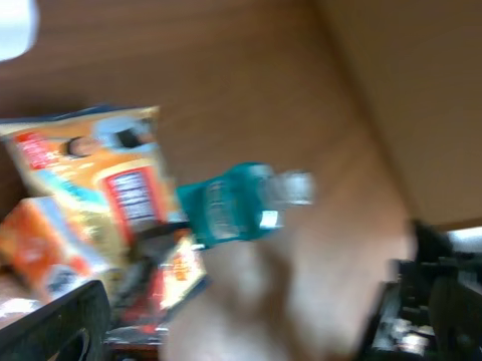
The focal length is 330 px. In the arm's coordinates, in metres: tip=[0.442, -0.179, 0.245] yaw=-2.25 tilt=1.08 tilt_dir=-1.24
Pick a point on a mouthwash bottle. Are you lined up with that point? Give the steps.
Mouthwash bottle: at (235, 205)
Where the gripper would land if lowered vertically: (47, 305)
Offset right in the picture ≈ 0.112 m
Offset up in the picture ≈ 0.090 m
Picture right, in the arm's axes = (cos(yaw), sin(yaw)) = (cos(-2.25), sin(-2.25)) = (-0.628, -0.778)
Picture up, in the arm's axes = (-sin(yaw), cos(yaw)) = (0.778, -0.628)
Move = offset right × picture right + offset up × picture up = 0.112 × (-0.628, -0.778) + 0.090 × (0.778, -0.628) = (0.000, -0.144) m
Target = tip + move = (0.442, -0.179) + (0.000, -0.144) = (0.442, -0.323) m
Distance to move = √(0.000² + (-0.144)²) = 0.144 m
Lined up (within 0.02 m)? 0.144 ≥ 0.02, so no
